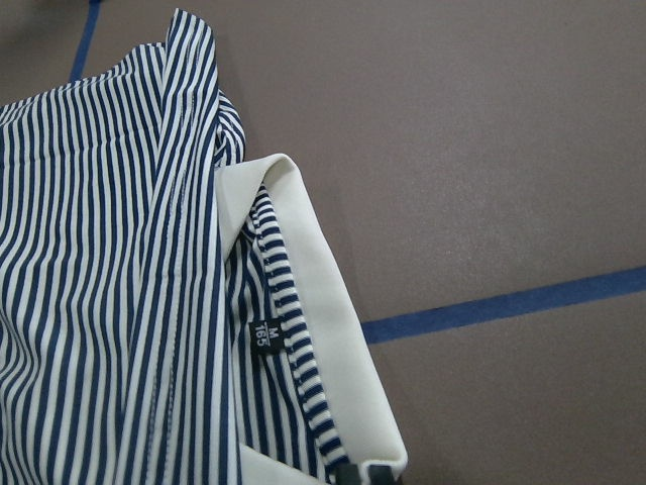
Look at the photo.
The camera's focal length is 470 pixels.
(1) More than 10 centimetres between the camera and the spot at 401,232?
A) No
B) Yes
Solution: B
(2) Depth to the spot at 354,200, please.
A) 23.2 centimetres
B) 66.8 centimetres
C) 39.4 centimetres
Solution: A
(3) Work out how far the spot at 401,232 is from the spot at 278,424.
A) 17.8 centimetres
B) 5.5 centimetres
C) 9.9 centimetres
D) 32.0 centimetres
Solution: C
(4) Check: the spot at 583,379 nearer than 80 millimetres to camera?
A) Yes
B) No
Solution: B
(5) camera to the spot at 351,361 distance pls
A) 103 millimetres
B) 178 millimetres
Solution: B
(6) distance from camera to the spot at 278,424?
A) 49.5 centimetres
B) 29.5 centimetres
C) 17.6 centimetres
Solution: C
